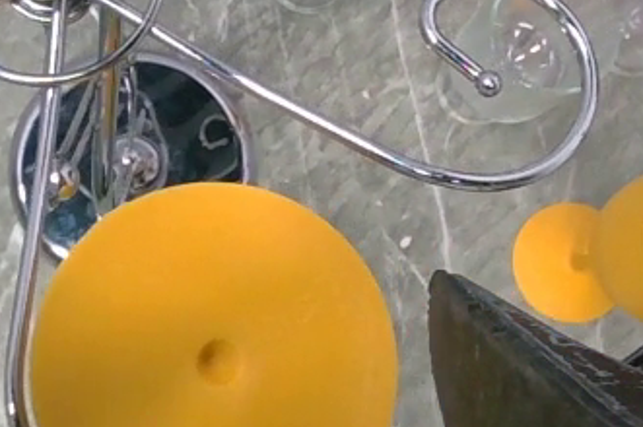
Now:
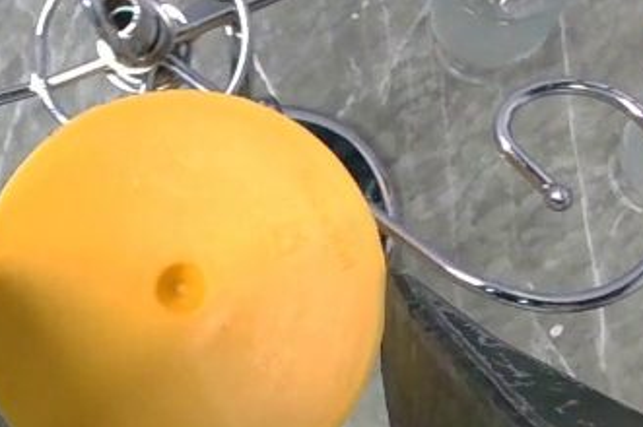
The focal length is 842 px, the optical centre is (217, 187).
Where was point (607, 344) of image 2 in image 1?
[450, 248]
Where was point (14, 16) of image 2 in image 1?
out of view
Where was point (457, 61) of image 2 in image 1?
out of view
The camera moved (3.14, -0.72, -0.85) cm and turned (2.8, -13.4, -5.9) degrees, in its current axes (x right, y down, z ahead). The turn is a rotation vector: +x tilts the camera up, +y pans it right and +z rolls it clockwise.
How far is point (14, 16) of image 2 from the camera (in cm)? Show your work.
In image 1: out of view, so can't triangulate
Estimated depth ≈ 58.0 cm
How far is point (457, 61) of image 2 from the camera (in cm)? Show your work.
In image 1: out of view, so can't triangulate
Estimated depth ≈ 52.1 cm
